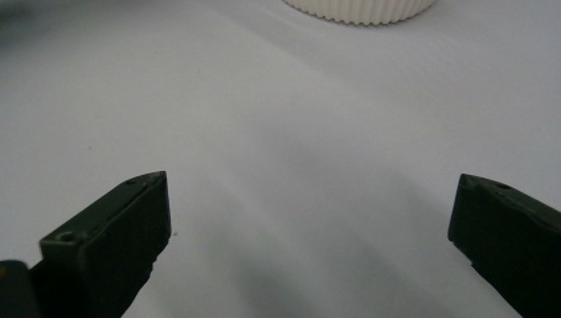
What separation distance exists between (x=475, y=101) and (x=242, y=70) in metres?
0.14

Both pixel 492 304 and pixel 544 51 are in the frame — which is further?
pixel 544 51

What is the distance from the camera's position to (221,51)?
20.7 centimetres

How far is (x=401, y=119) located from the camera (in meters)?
0.16

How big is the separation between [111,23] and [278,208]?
0.22 metres

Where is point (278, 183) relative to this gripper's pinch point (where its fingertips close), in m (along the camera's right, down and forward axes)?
(-0.010, 0.006, 0.030)

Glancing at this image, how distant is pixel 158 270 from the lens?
0.402 ft

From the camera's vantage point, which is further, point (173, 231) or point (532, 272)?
point (173, 231)

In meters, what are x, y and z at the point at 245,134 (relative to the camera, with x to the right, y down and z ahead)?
(-0.019, -0.014, 0.162)

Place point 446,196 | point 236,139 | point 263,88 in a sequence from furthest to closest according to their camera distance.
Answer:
1. point 263,88
2. point 236,139
3. point 446,196

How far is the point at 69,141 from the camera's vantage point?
168mm

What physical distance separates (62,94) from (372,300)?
0.22 m

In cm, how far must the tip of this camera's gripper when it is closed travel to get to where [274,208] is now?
3.0

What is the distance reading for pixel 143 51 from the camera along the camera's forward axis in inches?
8.41

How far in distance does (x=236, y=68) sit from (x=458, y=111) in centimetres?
13.9

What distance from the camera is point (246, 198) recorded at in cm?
13.9

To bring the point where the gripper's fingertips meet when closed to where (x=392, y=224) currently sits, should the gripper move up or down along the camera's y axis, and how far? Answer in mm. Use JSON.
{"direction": "down", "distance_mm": 23}

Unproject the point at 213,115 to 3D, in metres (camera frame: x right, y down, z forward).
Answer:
(-0.039, -0.025, 0.171)

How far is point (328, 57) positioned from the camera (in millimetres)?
195

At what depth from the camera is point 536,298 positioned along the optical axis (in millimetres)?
63

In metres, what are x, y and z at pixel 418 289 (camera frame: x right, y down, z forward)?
(0.054, 0.051, 0.112)

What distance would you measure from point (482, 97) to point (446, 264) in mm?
106

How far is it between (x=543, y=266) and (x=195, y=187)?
130mm

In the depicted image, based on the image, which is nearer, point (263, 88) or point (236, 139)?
point (236, 139)

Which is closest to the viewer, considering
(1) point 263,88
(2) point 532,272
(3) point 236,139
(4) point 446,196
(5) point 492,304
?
(2) point 532,272

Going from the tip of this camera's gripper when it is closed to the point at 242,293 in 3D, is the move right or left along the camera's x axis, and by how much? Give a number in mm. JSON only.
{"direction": "left", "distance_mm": 24}

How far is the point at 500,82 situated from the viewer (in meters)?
0.17
